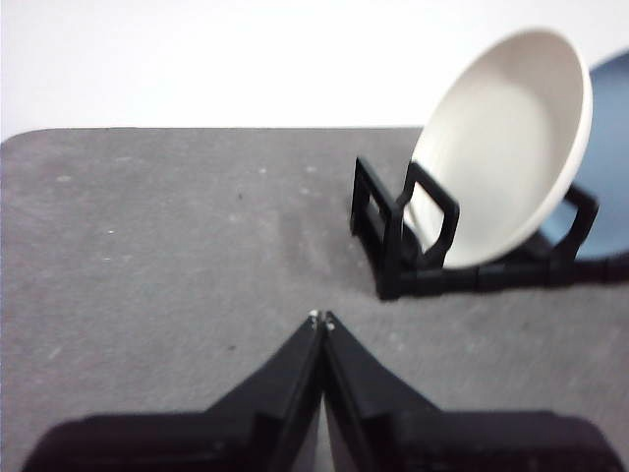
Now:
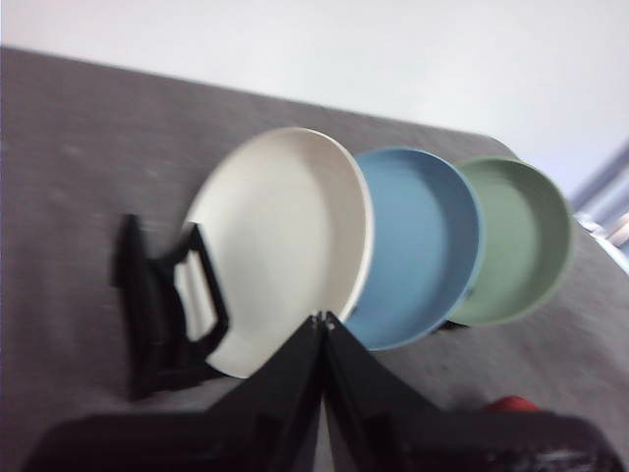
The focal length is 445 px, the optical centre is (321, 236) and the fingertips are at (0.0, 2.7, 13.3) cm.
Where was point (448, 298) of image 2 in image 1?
out of view
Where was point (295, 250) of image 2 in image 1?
[516, 157]
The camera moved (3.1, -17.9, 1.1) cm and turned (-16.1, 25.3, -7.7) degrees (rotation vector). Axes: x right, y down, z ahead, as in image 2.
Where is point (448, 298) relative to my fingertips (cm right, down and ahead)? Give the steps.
In image 1: out of view, so can't triangulate
Estimated depth ≈ 37.4 cm
Right of the camera = (x − centre x) × depth ÷ focal length = (448 − 321) × 37.4 ÷ 445 = 10.7 cm
Down from the camera = (y − centre y) × depth ÷ focal length = (298 − 236) × 37.4 ÷ 445 = 5.2 cm
From the fingertips = (right, down, depth) − fingertips = (10.7, 5.2, 37.4) − (0.0, 2.7, 13.3) = (10.7, 2.5, 24.1) cm
Is that point where the fingertips would close? no
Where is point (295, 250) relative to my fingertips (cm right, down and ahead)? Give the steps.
In image 1: (516, 157)
Lens distortion: small
Corrected for the turn = (516, 157) rotated by (16.1, -25.3, 7.7) degrees = (332, 45)
Parallax in y = 45 − 250 = -205 px
Pixels from centre = 45 − 236 = -191 px
Depth = (focal length × move down − pixels from centre × move ahead) ÷ parallax = (445 × (-17.9) − (-191) × 1.1) ÷ (-205) = (-7965.5 − (-210.1)) ÷ (-205) = -7755.4 ÷ (-205) = 37.8 cm
Right of the camera = (x − centre x) × depth ÷ focal length = (295 − 321) × 37.8 ÷ 445 = -2.2 cm
Down from the camera = (y − centre y) × depth ÷ focal length = (250 − 236) × 37.8 ÷ 445 = 1.2 cm
From the fingertips = (right, down, depth) − fingertips = (-2.2, 1.2, 37.8) − (0.0, 2.7, 13.3) = (-2.2, -1.5, 24.5) cm
Is that point where the fingertips would close? no
